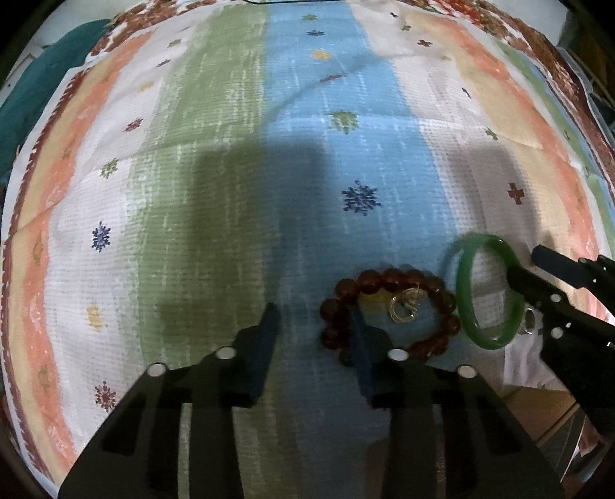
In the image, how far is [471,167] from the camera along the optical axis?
0.139 m

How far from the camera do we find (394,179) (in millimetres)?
136

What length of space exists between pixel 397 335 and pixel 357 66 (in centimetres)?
22.0

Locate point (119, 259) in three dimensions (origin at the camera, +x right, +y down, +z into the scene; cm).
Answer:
(-12.7, 0.4, 11.8)

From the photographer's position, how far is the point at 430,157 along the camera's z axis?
0.458ft

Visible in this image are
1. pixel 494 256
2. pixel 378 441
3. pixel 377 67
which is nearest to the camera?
pixel 378 441

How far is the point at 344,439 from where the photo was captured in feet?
0.328

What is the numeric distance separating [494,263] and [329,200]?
118 mm

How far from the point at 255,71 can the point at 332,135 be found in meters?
0.108

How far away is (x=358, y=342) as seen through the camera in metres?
0.091

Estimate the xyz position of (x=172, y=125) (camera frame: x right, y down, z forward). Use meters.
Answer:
(-0.113, -0.104, 0.146)

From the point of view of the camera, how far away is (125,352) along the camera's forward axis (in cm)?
10.3

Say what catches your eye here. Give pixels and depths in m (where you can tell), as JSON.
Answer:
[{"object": "bangle", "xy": [467, 299]}, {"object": "striped cloth", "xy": [230, 192], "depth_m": 0.133}, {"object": "small gold ring", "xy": [403, 309]}, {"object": "dark red bead bracelet", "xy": [388, 278]}]

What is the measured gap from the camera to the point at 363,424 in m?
0.103

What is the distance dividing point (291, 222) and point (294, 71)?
5.74 inches

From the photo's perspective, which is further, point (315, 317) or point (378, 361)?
point (315, 317)

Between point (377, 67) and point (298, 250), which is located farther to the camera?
point (377, 67)

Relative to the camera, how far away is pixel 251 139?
0.142 m
